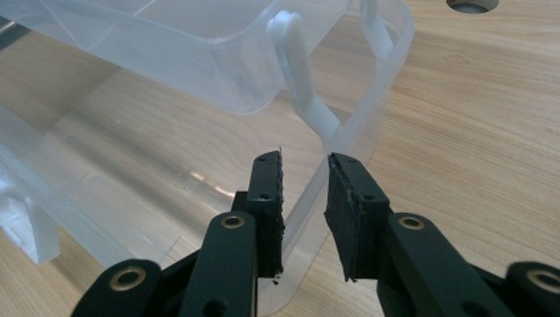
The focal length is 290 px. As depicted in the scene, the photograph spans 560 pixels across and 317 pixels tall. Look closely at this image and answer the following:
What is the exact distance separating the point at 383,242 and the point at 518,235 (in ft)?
0.53

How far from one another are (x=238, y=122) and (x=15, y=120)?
26.4 centimetres

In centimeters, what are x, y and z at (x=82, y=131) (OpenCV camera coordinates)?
(-20.2, -2.7, 29.2)

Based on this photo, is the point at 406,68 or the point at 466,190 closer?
the point at 466,190

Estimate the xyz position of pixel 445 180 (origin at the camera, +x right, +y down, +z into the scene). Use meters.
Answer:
(0.118, 0.016, 0.203)

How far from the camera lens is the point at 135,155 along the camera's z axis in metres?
0.26

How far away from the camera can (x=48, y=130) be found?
302mm

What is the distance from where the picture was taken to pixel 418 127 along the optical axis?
231mm

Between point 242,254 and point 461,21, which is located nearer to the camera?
point 242,254

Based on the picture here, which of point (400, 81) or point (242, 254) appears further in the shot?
point (400, 81)

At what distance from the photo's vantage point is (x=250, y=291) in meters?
0.05

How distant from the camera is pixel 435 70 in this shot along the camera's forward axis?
0.26m

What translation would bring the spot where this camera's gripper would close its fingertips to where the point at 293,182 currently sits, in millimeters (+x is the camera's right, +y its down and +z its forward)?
(2, 12, 108)

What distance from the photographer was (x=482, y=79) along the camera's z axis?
24.7 cm

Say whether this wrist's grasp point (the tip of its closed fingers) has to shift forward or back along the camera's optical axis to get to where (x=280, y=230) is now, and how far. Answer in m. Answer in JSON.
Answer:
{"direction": "back", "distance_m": 0.032}

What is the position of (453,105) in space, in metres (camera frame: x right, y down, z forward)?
(0.145, -0.044, 0.238)

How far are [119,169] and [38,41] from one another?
0.32 metres

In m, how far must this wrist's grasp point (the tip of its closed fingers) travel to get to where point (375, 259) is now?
0.04

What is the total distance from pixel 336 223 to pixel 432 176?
147 millimetres

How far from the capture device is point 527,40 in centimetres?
26.4

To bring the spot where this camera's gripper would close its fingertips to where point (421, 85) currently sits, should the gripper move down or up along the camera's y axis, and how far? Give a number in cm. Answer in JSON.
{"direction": "up", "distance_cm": 7.2}

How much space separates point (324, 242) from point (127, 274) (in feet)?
0.50

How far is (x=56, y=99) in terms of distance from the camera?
1.083 ft

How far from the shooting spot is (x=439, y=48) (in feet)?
0.91

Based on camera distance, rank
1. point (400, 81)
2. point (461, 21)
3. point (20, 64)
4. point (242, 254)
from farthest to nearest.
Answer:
1. point (20, 64)
2. point (461, 21)
3. point (400, 81)
4. point (242, 254)

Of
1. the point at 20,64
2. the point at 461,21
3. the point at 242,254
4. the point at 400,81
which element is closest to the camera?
the point at 242,254

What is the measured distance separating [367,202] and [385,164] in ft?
0.51
